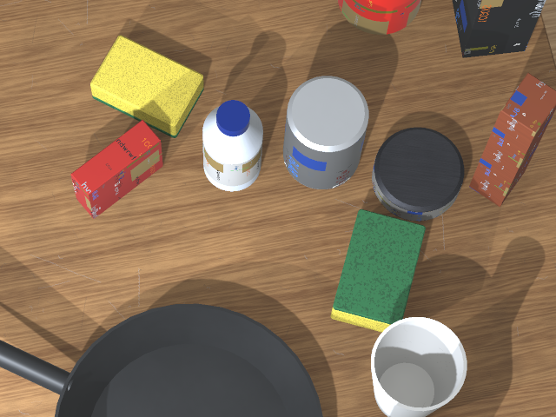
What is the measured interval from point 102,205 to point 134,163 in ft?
0.193

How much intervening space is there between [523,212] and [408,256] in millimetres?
135

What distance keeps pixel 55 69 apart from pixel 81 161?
9.8cm

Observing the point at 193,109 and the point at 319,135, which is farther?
the point at 193,109

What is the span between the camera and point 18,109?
5.412 ft

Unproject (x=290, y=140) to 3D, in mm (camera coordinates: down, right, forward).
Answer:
(-62, 11, 1560)

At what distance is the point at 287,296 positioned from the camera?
159.8cm

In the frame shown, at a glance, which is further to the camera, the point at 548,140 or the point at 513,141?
the point at 548,140

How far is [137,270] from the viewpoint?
160.2cm

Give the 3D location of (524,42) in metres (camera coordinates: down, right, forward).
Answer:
(-0.162, 0.239, 1.664)

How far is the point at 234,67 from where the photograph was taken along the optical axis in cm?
167.1

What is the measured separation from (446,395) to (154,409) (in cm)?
26.6

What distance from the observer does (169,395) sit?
156.1cm

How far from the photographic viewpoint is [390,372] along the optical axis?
1.574m

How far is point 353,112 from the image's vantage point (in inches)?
60.68

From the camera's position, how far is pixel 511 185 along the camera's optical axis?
5.200 feet

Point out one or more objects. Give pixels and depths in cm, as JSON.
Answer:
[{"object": "box", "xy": [514, 139], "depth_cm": 148.5}, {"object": "can", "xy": [325, 132], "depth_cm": 153.4}]
